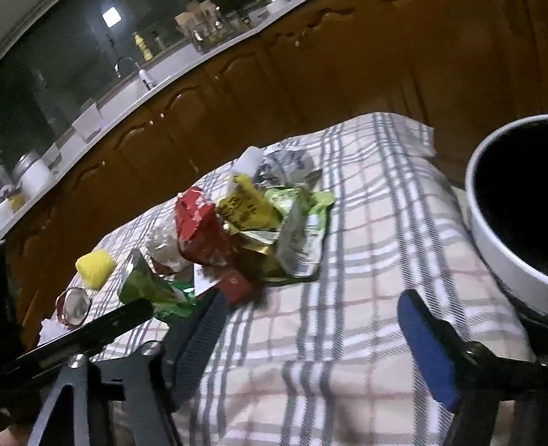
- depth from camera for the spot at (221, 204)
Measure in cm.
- The camera is 25.6 cm from the spot at (221, 204).
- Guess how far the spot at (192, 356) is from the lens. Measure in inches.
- About 3.3 in.
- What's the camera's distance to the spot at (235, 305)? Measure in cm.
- The camera is 24.4 cm from the spot at (235, 305).
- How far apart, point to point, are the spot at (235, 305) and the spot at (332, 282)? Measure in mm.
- Straight line: 92 mm.
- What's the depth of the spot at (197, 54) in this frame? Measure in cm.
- Roughly 162.1 cm.
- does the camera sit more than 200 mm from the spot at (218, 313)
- nope
